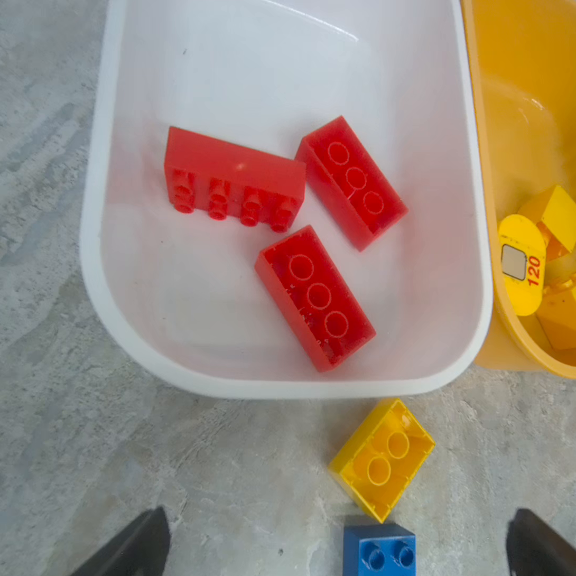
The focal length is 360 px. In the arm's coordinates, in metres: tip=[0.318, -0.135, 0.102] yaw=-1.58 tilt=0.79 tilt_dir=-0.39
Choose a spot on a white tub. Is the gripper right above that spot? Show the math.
White tub: pixel (244, 71)
Going straight down, the gripper lands at: (270, 480)
Error right in the picture ≈ -0.026 m
Error up in the picture ≈ 0.218 m
Picture right, in the arm's axes = (cos(yaw), sin(yaw)) = (cos(-1.58), sin(-1.58)) = (-0.009, -1.000)
Picture up, in the arm's axes = (-sin(yaw), cos(yaw)) = (1.000, -0.009)
Move = error right × picture right + error up × picture up = -0.026 × (-0.009, -1.000) + 0.218 × (1.000, -0.009) = (0.218, 0.024) m
New position = tip + move = (0.318, -0.135) + (0.218, 0.024) = (0.536, -0.111) m
Distance to move = √(0.218² + 0.024²) = 0.219 m
Lined up (within 0.02 m)? 0.219 ≥ 0.02, so no
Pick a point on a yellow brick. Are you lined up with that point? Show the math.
Yellow brick: pixel (575, 313)
Going straight down, the gripper lands at: (270, 480)
Error right in the picture ≈ 0.195 m
Error up in the picture ≈ 0.091 m
Picture right, in the arm's axes = (cos(yaw), sin(yaw)) = (cos(-1.58), sin(-1.58)) = (-0.009, -1.000)
Picture up, in the arm's axes = (-sin(yaw), cos(yaw)) = (1.000, -0.009)
Move = error right × picture right + error up × picture up = 0.195 × (-0.009, -1.000) + 0.091 × (1.000, -0.009) = (0.089, -0.196) m
New position = tip + move = (0.318, -0.135) + (0.089, -0.196) = (0.407, -0.331) m
Distance to move = √(0.089² + (-0.196)²) = 0.215 m
Lined up (within 0.02 m)? 0.215 ≥ 0.02, so no
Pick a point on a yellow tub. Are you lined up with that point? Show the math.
Yellow tub: pixel (561, 102)
Going straight down, the gripper lands at: (270, 480)
Error right in the picture ≈ 0.228 m
Error up in the picture ≈ 0.267 m
Picture right, in the arm's axes = (cos(yaw), sin(yaw)) = (cos(-1.58), sin(-1.58)) = (-0.009, -1.000)
Picture up, in the arm's axes = (-sin(yaw), cos(yaw)) = (1.000, -0.009)
Move = error right × picture right + error up × picture up = 0.228 × (-0.009, -1.000) + 0.267 × (1.000, -0.009) = (0.265, -0.230) m
New position = tip + move = (0.318, -0.135) + (0.265, -0.230) = (0.583, -0.365) m
Distance to move = √(0.265² + (-0.230)²) = 0.351 m
Lined up (within 0.02 m)? 0.351 ≥ 0.02, so no
